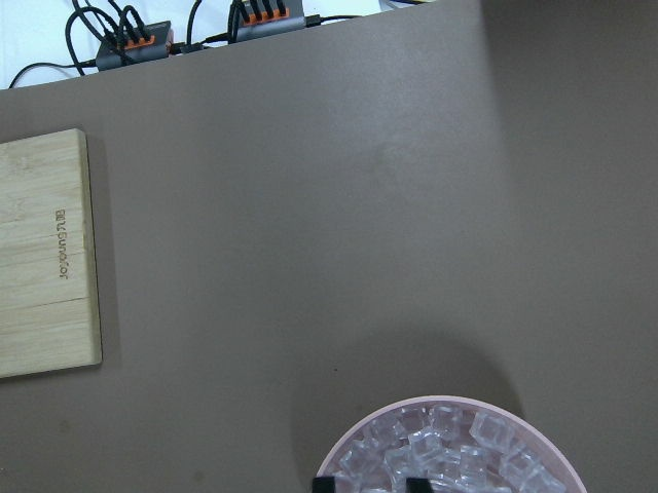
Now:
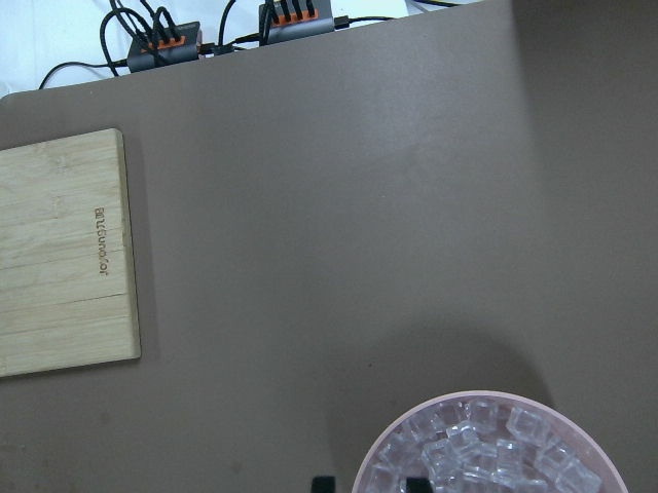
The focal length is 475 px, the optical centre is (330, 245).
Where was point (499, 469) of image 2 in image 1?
[463, 477]
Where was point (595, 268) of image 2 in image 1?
[565, 269]
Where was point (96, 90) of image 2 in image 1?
[59, 90]
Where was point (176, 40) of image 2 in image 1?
[145, 40]
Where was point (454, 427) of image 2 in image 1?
[416, 434]
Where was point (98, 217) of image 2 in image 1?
[58, 219]
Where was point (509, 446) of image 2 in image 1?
[473, 452]
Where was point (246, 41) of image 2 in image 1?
[215, 40]
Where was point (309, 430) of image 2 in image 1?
[274, 438]
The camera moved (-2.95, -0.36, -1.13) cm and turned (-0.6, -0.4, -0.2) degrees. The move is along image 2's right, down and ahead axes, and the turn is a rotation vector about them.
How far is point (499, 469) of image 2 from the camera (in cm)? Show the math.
Match in image 1: (463, 477)
Lens distortion: small
Corrected for the turn = (463, 477) rotated by (0.6, 0.4, 0.2) degrees = (465, 472)
Disparity in x = 465 - 499 = -34 px
Pixels from centre = 465 - 330 = 135 px
Depth = (focal length × move right - pixels from centre × move ahead) / disparity = (475 × (-2.95) - 135 × (-1.13)) / (-34) = (-1401.25 - (-152.55)) / (-34) = -1248.7 / (-34) = 36.7 cm
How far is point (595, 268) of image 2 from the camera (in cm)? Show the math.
Match in image 1: (565, 269)
Lens distortion: small
Corrected for the turn = (565, 269) rotated by (0.6, 0.4, 0.2) degrees = (569, 265)
Disparity in x = 569 - 595 = -26 px
Pixels from centre = 569 - 330 = 239 px
Depth = (focal length × move right - pixels from centre × move ahead) / disparity = (475 × (-2.95) - 239 × (-1.13)) / (-26) = (-1401.25 - (-270.07)) / (-26) = -1131.18 / (-26) = 43.5 cm
